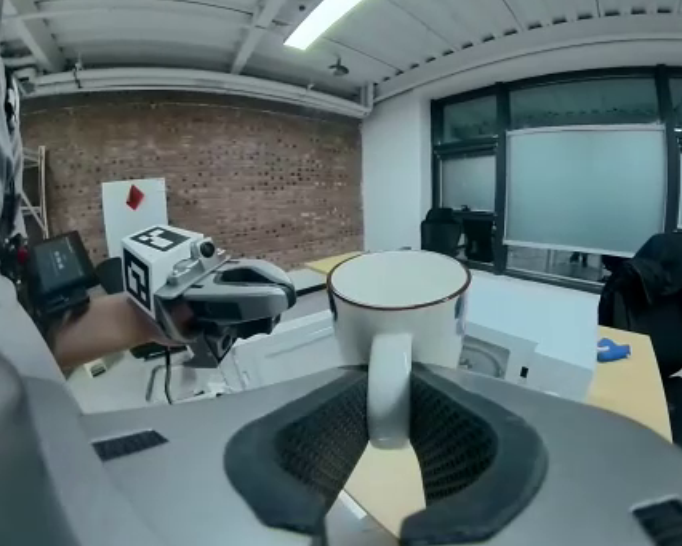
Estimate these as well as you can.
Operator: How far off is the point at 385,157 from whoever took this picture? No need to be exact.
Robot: 3.2 m.
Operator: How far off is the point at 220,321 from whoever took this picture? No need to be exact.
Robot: 0.2 m.
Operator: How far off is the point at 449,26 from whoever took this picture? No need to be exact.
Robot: 1.4 m.
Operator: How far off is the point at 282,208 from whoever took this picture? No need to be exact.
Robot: 3.1 m.
